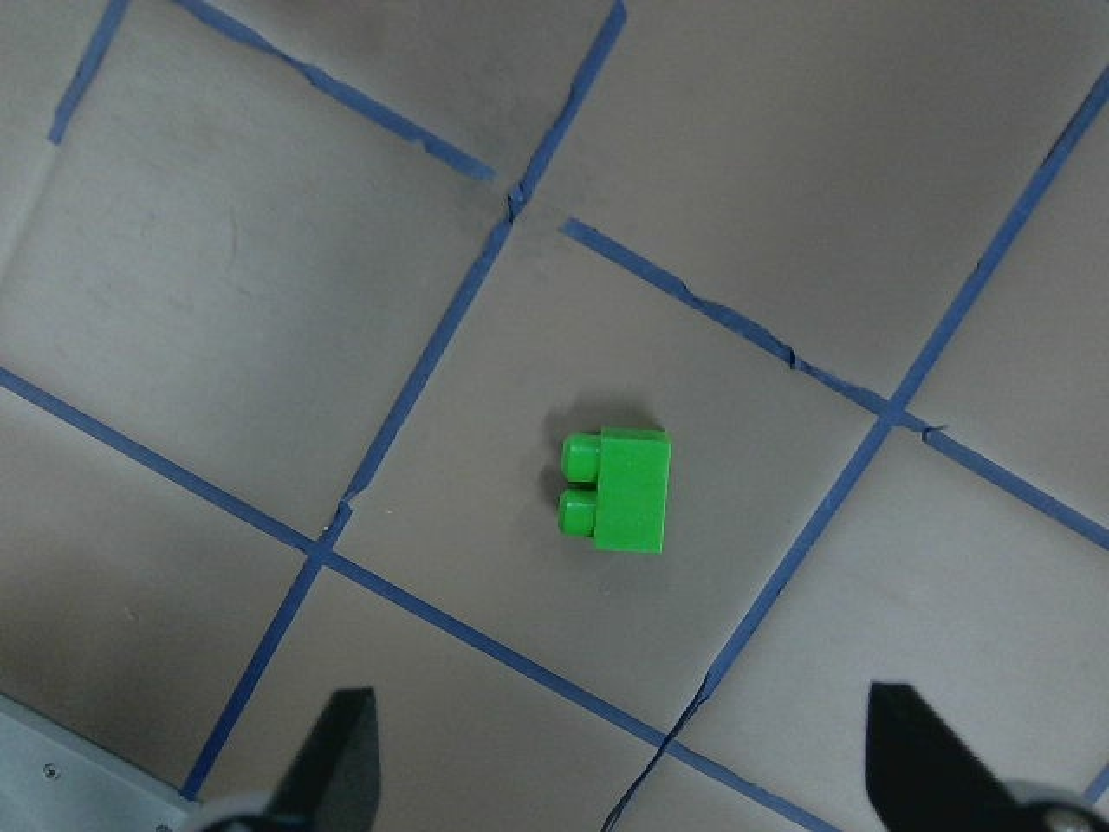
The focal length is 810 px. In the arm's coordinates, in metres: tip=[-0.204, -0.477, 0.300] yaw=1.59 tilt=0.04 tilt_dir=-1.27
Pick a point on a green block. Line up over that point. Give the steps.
Green block: pixel (617, 467)
Where the gripper would land: (602, 462)
Offset right in the picture ≈ 0.008 m
Offset up in the picture ≈ -0.002 m
Picture right, in the arm's axes = (cos(yaw), sin(yaw)) = (cos(1.59), sin(1.59)) = (-0.019, 1.000)
Picture up, in the arm's axes = (-sin(yaw), cos(yaw)) = (-1.000, -0.019)
Move = offset right · picture right + offset up · picture up = 0.008 · (-0.019, 1.000) + (-0.002) · (-1.000, -0.019) = (0.002, 0.008) m
Target = tip + move = (-0.204, -0.477) + (0.002, 0.008) = (-0.202, -0.469) m
Distance to move = √(0.002² + 0.008²) = 0.008 m
Lined up before moving (within 0.02 m)? 0.008 < 0.02, so yes
